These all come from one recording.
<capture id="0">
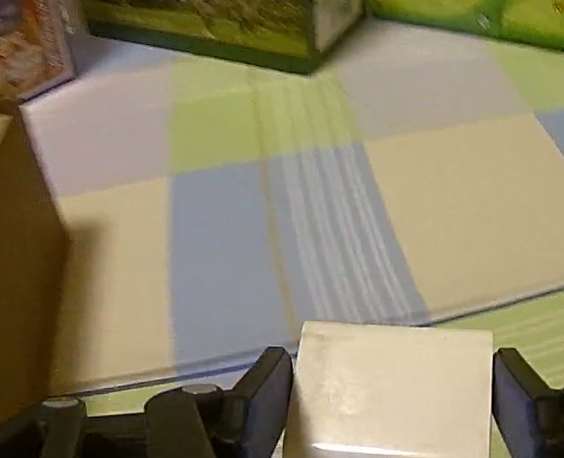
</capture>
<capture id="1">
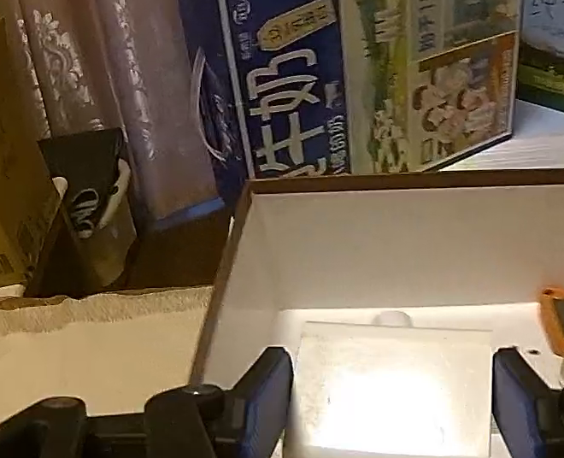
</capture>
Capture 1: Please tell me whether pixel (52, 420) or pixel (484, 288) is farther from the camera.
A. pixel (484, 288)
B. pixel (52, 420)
A

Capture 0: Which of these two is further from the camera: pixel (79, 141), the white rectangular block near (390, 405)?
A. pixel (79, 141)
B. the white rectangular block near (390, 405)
A

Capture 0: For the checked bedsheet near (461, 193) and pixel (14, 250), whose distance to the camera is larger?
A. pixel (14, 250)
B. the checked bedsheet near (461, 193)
B

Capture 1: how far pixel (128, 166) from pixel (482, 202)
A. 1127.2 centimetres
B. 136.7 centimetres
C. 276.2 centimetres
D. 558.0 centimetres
B

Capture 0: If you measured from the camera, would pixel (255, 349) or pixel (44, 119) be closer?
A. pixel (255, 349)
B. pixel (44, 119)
A

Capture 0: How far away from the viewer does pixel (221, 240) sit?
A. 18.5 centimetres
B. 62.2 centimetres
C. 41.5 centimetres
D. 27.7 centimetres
C

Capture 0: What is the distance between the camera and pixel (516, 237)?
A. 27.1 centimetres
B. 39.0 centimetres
B

